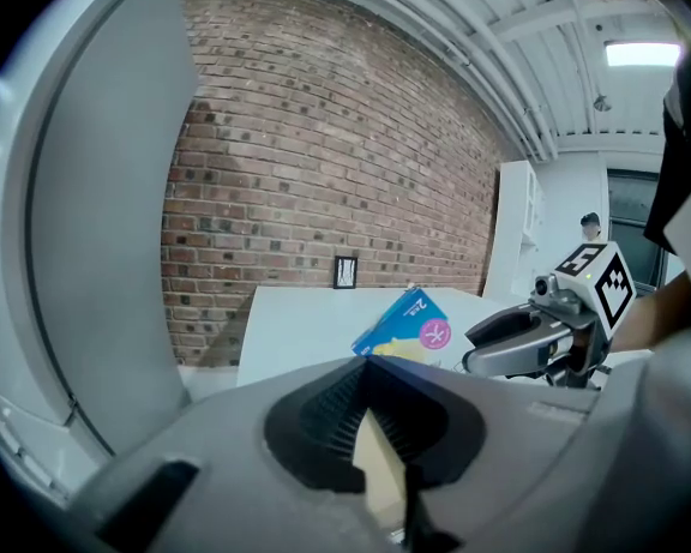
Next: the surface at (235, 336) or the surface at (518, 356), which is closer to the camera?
surface at (518, 356)
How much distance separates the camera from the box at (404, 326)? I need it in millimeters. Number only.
164
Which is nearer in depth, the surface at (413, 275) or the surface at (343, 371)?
surface at (343, 371)
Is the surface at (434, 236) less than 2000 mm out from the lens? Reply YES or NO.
YES.
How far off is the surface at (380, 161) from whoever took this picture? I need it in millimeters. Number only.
800
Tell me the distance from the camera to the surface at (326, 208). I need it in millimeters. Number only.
762
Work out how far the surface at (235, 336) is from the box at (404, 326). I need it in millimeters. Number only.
814
